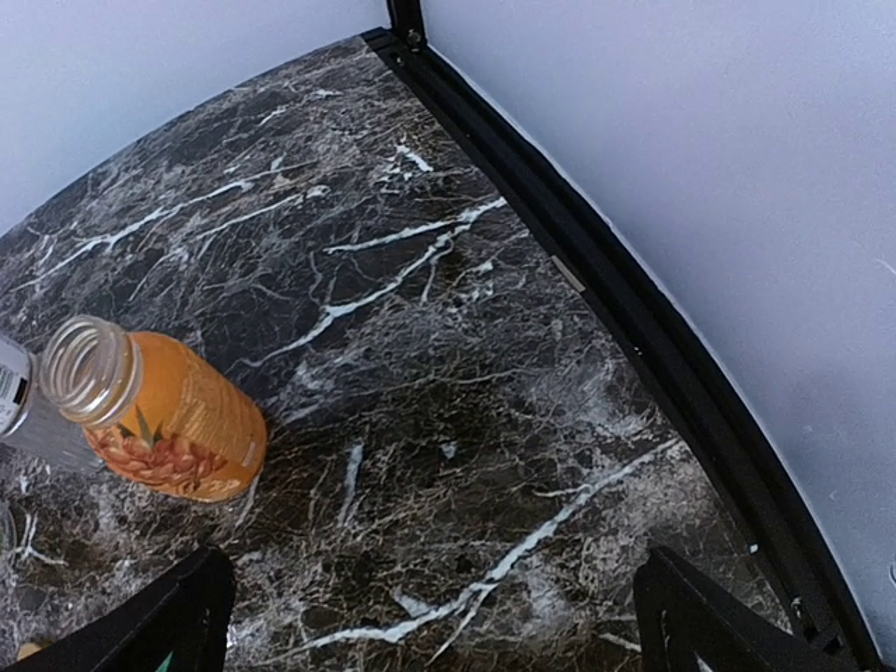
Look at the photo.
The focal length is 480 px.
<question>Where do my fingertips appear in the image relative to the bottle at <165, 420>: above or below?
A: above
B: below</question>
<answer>B: below</answer>
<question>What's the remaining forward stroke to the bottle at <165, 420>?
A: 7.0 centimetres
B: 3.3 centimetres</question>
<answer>A: 7.0 centimetres</answer>
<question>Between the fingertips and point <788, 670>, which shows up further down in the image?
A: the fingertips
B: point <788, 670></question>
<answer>B: point <788, 670></answer>
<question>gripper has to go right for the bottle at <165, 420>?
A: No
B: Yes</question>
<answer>A: No</answer>
